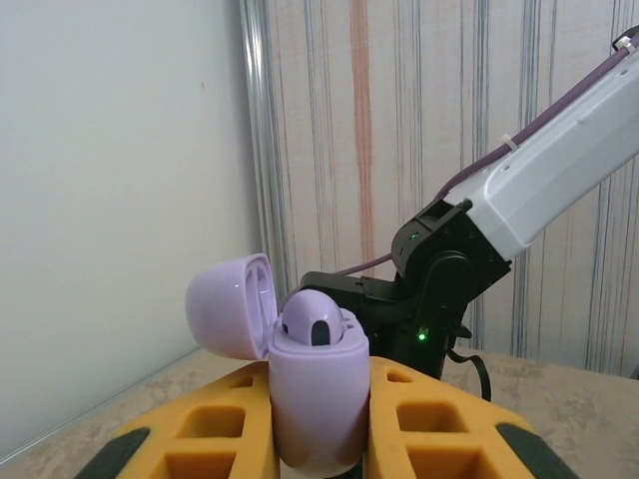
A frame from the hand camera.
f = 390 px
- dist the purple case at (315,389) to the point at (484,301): 0.744 m
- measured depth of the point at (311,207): 0.897 m
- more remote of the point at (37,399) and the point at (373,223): the point at (373,223)
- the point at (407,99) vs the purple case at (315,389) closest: the purple case at (315,389)
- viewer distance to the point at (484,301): 0.734 m
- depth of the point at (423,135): 0.734 m
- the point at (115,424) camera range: 0.553 m
